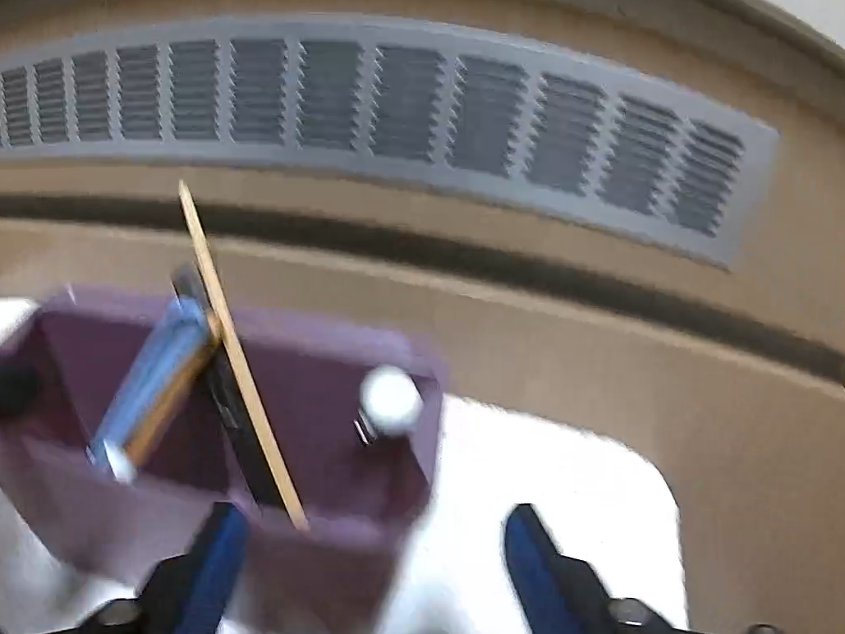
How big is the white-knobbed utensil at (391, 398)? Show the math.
True size ≈ 2.5 cm
Opposite edges: (387, 438), (395, 366)
Size in pixels = √((395 − 387)² + (438 − 366)²) = 72 px
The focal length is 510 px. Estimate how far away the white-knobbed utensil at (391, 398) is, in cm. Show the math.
Depth = focal length × true size ÷ size in pixels = 510 × 2.5 ÷ 72 = 17.7 cm
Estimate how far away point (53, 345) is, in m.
0.205
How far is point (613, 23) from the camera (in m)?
0.167
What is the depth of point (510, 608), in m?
0.212
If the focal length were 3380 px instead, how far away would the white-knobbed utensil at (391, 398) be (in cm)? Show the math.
Depth = focal length × true size ÷ size in pixels = 3380 × 2.5 ÷ 72 = 117.4 cm
